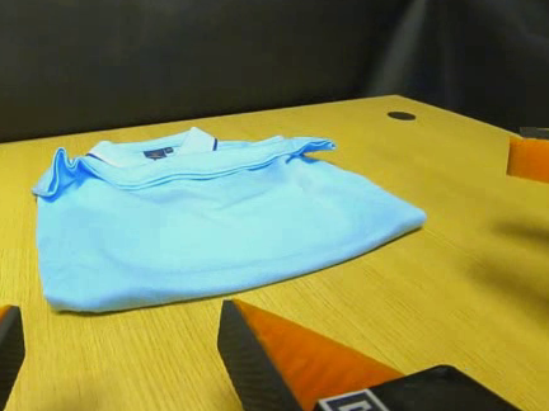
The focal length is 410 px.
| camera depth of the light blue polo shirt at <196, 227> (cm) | 32.7 |
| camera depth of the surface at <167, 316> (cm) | 23.6 |
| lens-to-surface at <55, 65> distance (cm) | 47.6 |
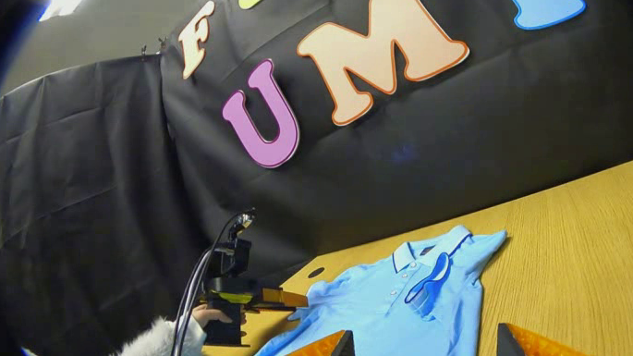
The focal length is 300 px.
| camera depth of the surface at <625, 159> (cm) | 34.4 |
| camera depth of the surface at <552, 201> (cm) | 40.0 |
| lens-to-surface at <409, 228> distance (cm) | 70.0 |
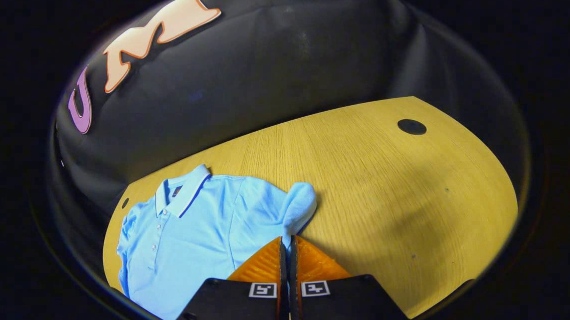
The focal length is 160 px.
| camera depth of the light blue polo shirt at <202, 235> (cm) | 17.3 |
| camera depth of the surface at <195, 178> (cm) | 27.8 |
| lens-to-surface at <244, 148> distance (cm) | 31.7 |
